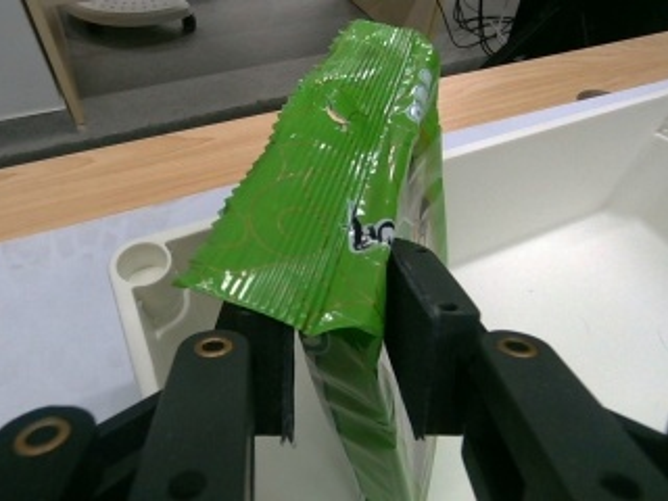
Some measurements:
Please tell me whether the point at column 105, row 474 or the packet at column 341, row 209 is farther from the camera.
That's the packet at column 341, row 209.
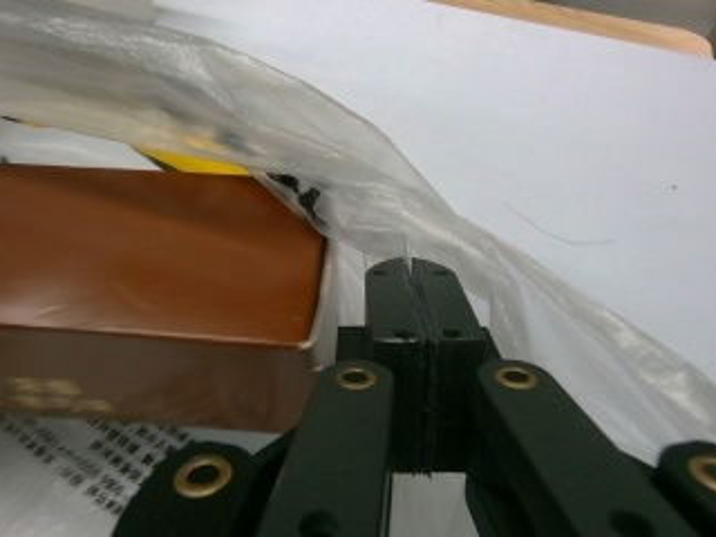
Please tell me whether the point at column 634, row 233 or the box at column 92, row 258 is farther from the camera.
That's the point at column 634, row 233.
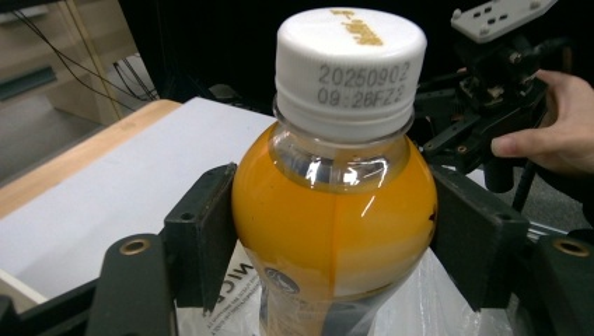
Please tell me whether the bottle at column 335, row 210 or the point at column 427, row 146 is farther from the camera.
That's the point at column 427, row 146.
